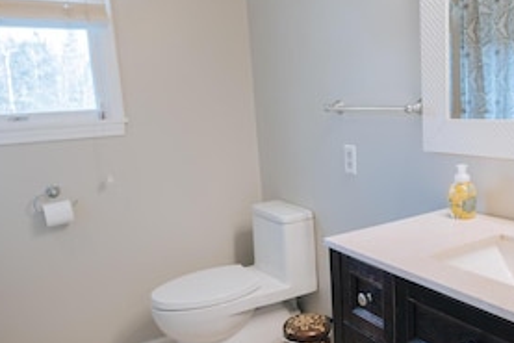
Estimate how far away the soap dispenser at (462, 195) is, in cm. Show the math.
Edge pixels: (462, 163), (462, 219)
True size ≈ 16.2 cm
Size in the image = 219 − 163 = 56 px
Focal length ≈ 480 px
Depth = focal length × true size / size in the image = 480 × 16.2 / 56 = 138.9 cm
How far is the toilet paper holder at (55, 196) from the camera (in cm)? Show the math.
Edge pixels: (33, 200), (74, 200)
True size ≈ 18.0 cm
Size in the image = 74 − 33 = 41 px
Depth = focal length × true size / size in the image = 480 × 18.0 / 41 = 210.7 cm
